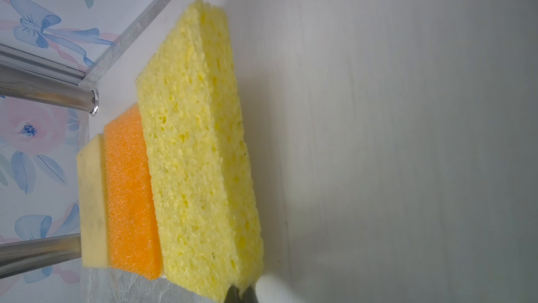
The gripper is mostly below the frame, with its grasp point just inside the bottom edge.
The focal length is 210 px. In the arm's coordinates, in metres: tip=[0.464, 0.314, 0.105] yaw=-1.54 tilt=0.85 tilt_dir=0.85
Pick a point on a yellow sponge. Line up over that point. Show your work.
Yellow sponge: pixel (196, 165)
Going straight down, the gripper lands at: (262, 284)
Offset right in the picture ≈ -0.014 m
Offset up in the picture ≈ 0.055 m
Picture right, in the arm's axes = (cos(yaw), sin(yaw)) = (cos(-1.54), sin(-1.54)) = (0.031, -1.000)
Picture up, in the arm's axes = (-sin(yaw), cos(yaw)) = (1.000, 0.031)
Move = offset right * picture right + offset up * picture up = -0.014 * (0.031, -1.000) + 0.055 * (1.000, 0.031) = (0.055, 0.016) m
Goal = tip + move = (0.464, 0.314) + (0.055, 0.016) = (0.519, 0.330) m
Length of the move = sqrt(0.055^2 + 0.016^2) = 0.057 m
Lined up already (within 0.02 m)? 0.057 >= 0.02, so no
